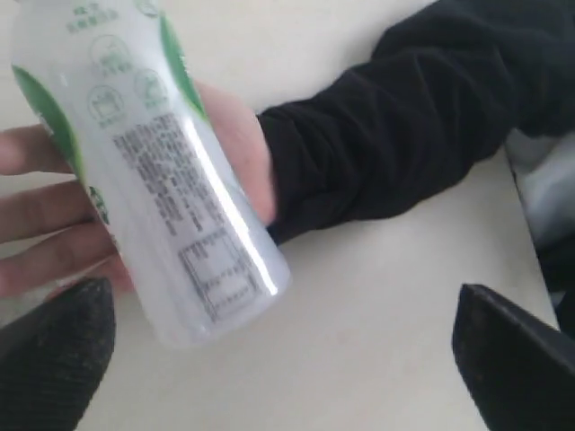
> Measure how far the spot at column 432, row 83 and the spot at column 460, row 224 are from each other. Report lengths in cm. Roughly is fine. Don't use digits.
Twenty-four centimetres.
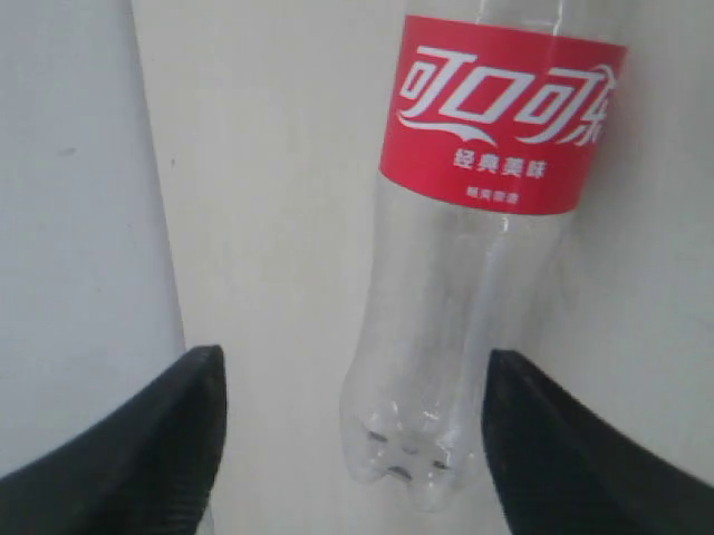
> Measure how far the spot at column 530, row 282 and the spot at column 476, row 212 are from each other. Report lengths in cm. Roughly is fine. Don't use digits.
Six centimetres.
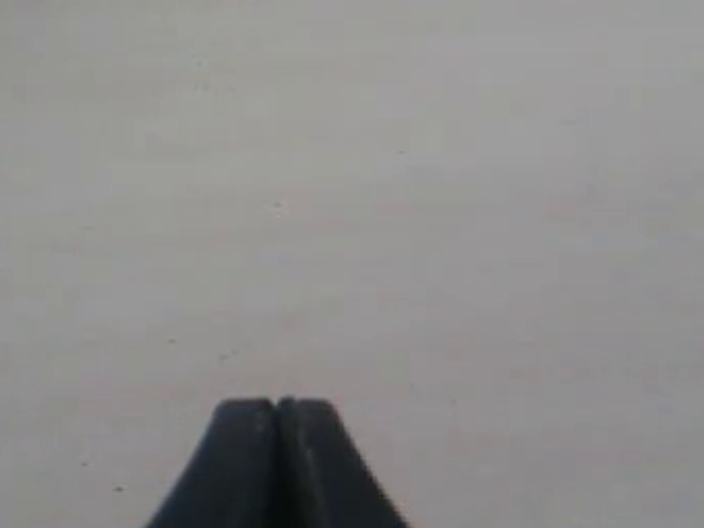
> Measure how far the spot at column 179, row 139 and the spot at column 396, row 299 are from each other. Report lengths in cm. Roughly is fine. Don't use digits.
Sixteen centimetres.
